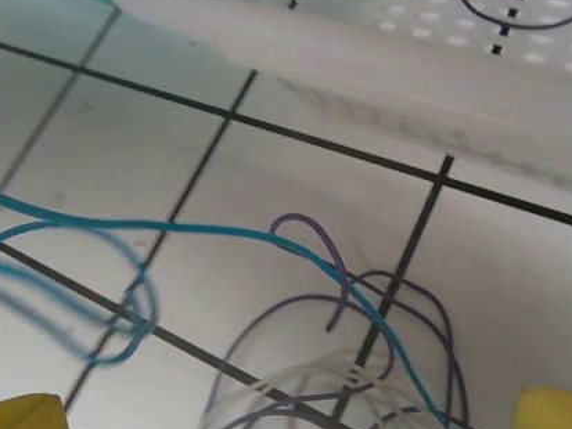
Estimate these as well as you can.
Q1. How far would I have to move to get from the white tiles at (553,296) to the spot at (49,273) in a straight line?
A) 20.6 centimeters
B) 41.2 centimeters
C) 5.2 centimeters
D) 10.3 centimeters
A1. A

Q2. How far would I have to move to get from the spot at (213,22) to the spot at (32,217) in a straight line?
A) 17.2 centimeters
B) 53.0 centimeters
C) 93.1 centimeters
D) 30.1 centimeters
A2. A

Q3. How far would I have to move to get from the spot at (24,332) to the spot at (320,303) in a straight line?
A) 8.3 centimeters
B) 21.0 centimeters
C) 13.2 centimeters
D) 5.2 centimeters
A3. C

